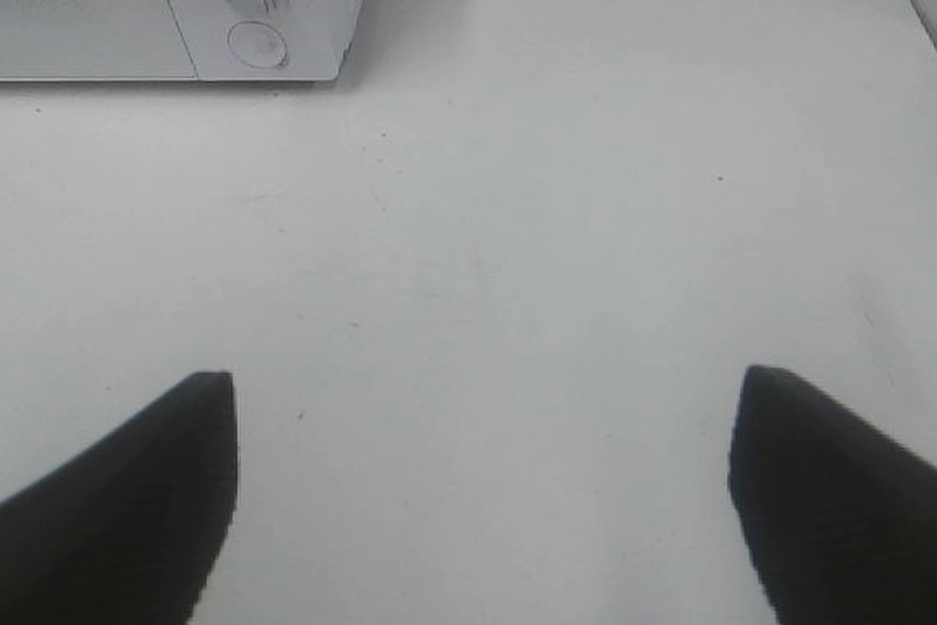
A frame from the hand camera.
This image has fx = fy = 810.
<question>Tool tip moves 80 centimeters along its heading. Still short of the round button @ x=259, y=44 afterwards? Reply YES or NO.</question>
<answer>NO.</answer>
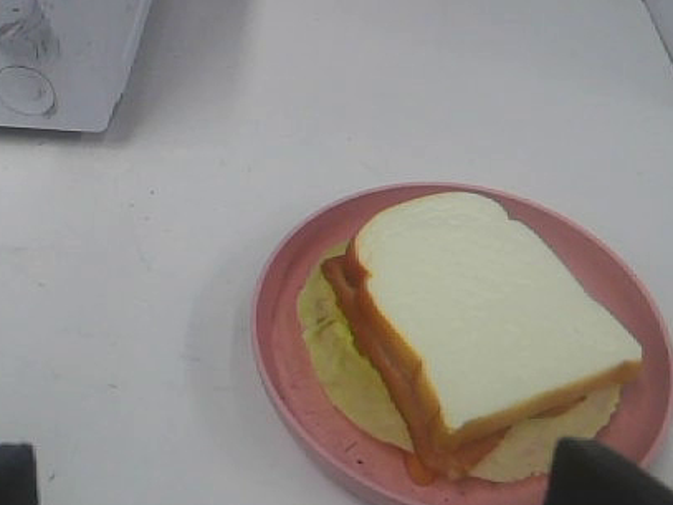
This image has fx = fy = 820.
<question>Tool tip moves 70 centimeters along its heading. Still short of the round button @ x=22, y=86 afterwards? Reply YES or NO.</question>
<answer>NO.</answer>
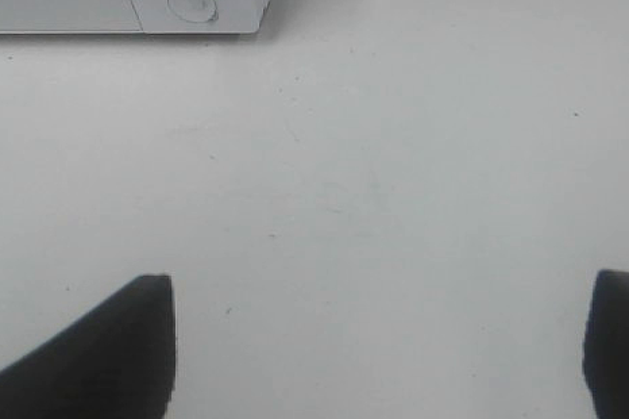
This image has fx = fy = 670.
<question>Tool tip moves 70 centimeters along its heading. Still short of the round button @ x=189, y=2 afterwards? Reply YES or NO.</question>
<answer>NO.</answer>
